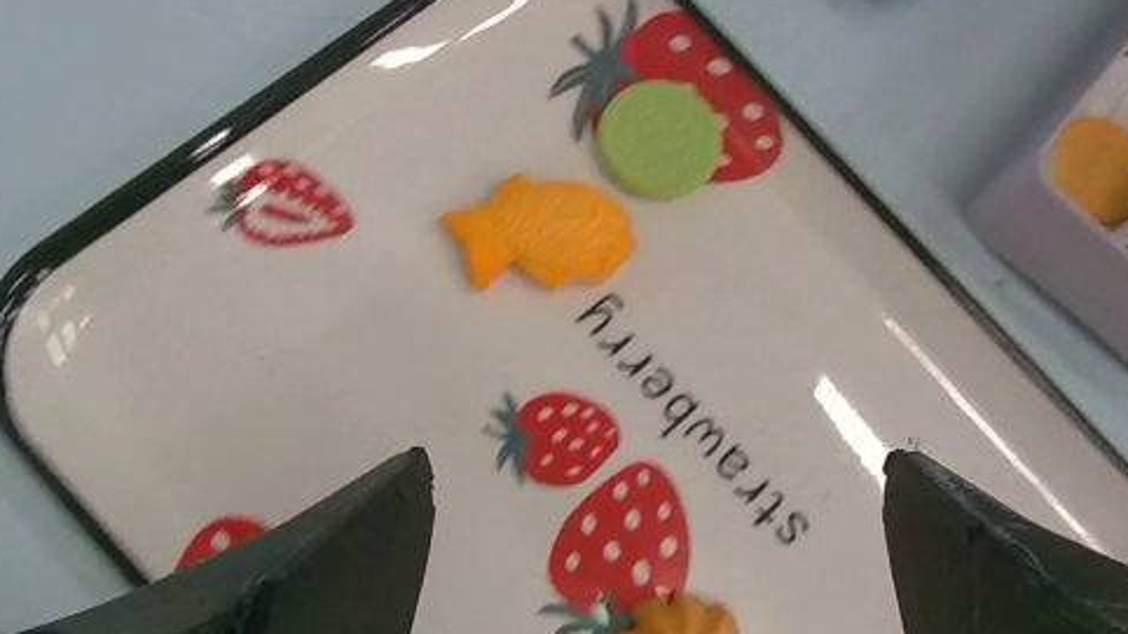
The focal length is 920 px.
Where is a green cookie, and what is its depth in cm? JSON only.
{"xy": [661, 134], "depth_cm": 32.7}
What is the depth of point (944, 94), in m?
0.36
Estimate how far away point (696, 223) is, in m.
0.33
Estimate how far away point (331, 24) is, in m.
0.33
